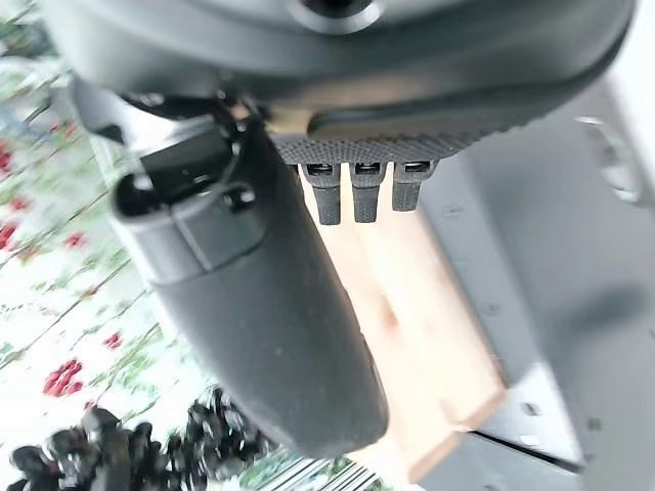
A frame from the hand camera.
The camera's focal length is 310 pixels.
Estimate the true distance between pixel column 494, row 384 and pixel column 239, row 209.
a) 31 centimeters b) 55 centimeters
a
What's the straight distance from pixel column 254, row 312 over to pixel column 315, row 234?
2 centimeters
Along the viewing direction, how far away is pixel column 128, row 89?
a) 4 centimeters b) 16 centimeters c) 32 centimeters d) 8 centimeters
a
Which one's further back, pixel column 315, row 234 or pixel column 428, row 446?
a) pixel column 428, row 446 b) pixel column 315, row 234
a
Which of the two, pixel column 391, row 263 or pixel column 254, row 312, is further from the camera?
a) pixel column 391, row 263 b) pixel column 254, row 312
a
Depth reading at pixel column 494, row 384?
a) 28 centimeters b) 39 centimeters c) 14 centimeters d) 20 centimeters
a
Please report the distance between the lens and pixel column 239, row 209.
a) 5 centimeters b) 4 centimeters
a
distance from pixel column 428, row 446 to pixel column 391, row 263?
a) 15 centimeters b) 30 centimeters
a
